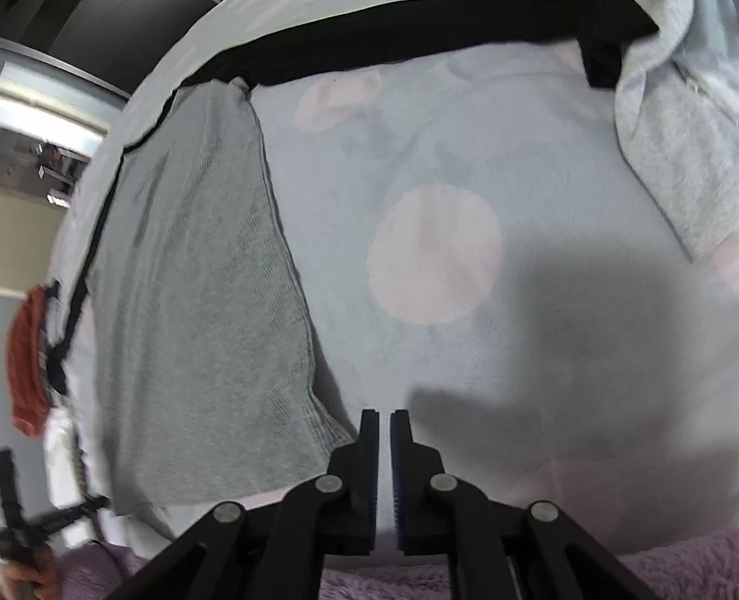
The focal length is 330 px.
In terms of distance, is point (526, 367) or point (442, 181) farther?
point (442, 181)

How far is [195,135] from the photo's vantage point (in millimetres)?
321

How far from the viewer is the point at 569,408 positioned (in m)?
0.14

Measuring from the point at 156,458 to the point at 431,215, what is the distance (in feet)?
1.04

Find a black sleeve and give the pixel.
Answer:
(440, 35)

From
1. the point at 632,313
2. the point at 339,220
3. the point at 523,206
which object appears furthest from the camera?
the point at 339,220

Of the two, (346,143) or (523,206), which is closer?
(523,206)

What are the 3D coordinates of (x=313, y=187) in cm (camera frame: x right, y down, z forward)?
(-4.1, -8.2, 23.0)

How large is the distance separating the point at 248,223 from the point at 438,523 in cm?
24.3

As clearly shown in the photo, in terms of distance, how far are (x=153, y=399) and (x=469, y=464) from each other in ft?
0.94

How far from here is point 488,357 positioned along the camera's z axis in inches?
6.29

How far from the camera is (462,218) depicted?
0.18 meters

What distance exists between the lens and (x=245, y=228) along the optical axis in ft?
0.81

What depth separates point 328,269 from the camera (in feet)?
0.69

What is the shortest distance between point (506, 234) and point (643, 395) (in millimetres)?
115

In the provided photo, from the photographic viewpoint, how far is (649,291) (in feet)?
0.42

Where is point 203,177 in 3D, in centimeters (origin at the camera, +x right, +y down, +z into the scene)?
(-16.8, -12.8, 29.2)

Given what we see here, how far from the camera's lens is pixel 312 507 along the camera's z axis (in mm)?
70
